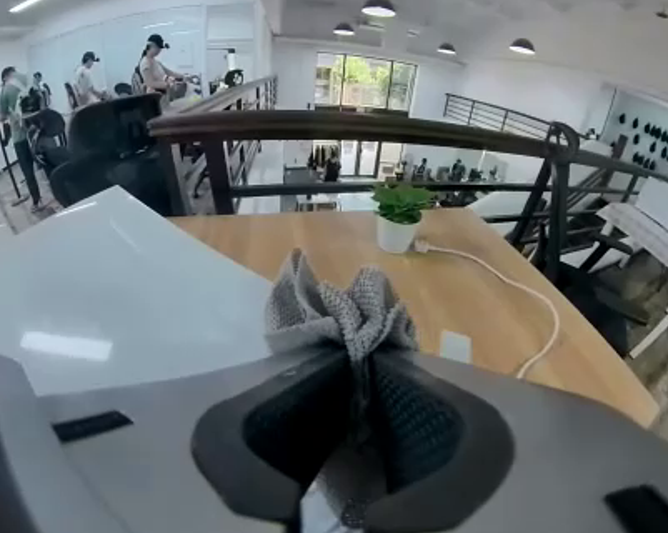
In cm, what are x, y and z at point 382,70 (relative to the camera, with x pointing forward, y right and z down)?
(569.6, 125.4, -544.8)

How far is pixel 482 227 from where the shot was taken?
71.7cm

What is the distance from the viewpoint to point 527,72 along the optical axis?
3.890m

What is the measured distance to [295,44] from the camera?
16.714 ft

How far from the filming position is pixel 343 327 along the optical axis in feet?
0.333

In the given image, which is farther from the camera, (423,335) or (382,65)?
(382,65)

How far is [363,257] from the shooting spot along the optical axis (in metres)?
0.595

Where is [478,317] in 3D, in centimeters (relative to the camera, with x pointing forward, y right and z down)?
(46.8, 29.0, 11.1)

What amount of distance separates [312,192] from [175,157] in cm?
44.7

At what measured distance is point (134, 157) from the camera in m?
0.670

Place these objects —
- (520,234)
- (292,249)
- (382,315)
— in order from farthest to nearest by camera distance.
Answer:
(520,234)
(292,249)
(382,315)

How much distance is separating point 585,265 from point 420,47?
7.374 meters

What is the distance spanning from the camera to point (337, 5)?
13.463ft

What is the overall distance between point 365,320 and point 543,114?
23.162 feet

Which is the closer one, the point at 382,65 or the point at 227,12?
the point at 227,12

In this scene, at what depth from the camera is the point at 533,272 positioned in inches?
22.43

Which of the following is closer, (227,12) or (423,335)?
(423,335)

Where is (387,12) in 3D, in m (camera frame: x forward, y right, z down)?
(2.545, 0.693, -3.703)

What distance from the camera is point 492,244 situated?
655 mm

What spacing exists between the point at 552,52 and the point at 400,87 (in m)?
4.181

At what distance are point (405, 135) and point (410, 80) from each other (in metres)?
7.436

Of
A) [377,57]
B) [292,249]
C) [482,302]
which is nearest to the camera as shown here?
[482,302]

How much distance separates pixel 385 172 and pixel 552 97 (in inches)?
217.02
